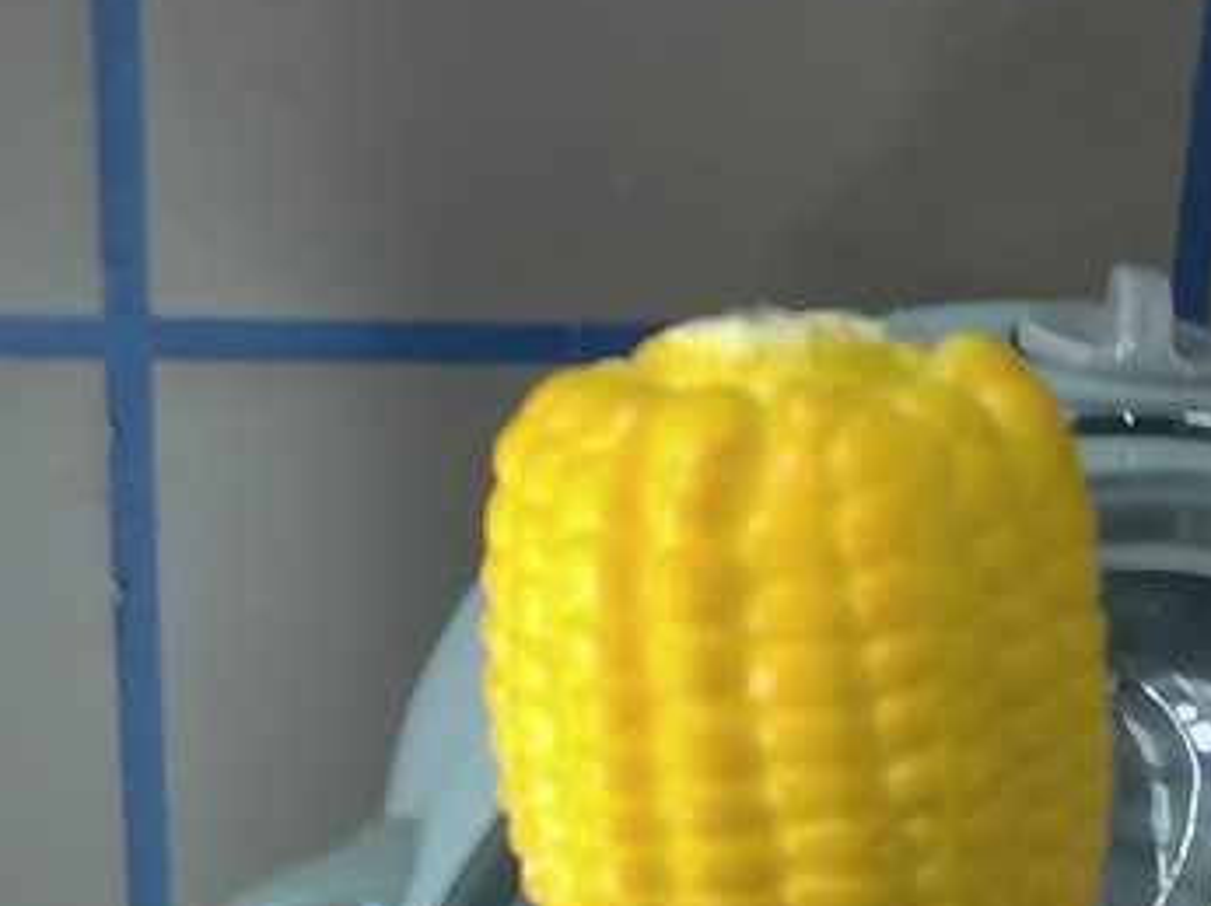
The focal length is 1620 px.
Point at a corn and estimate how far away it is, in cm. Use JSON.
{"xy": [799, 683], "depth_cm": 11.7}
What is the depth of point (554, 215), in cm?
35.7
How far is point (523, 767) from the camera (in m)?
0.128
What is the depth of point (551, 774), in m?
0.125
